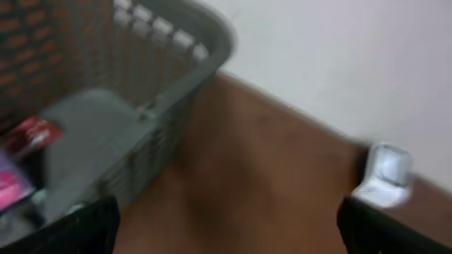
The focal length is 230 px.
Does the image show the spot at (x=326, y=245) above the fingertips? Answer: no
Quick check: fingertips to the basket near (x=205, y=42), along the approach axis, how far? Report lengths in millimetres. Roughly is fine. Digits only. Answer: 230
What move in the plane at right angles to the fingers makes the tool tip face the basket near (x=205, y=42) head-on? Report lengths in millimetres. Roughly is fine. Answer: left by 28, up by 42
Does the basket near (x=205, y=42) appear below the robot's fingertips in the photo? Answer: no
